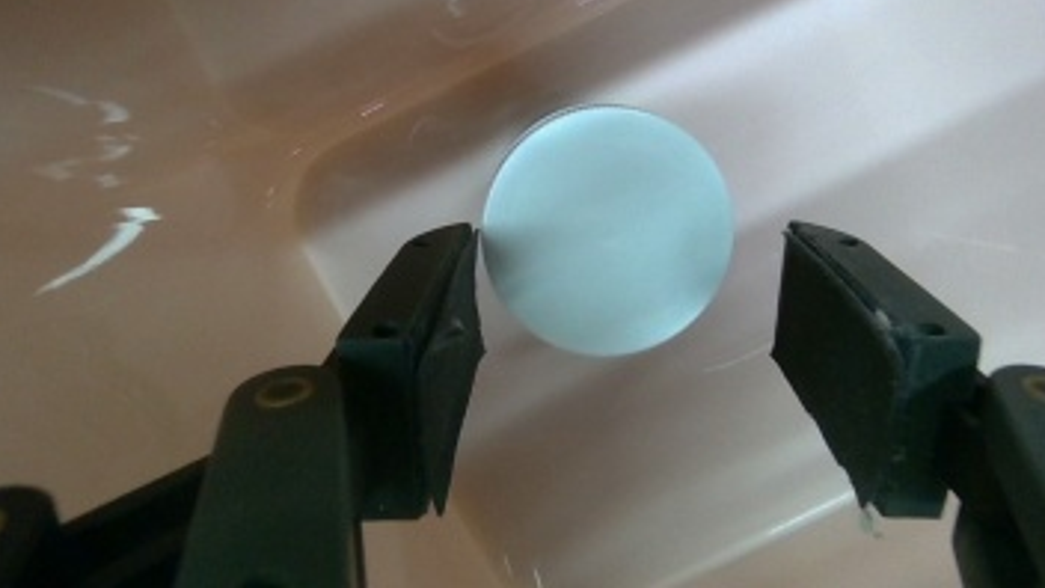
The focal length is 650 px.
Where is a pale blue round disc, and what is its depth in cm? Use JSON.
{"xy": [607, 209], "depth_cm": 9.1}
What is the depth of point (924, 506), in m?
0.076
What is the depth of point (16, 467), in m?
0.157
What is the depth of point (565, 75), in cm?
15.1
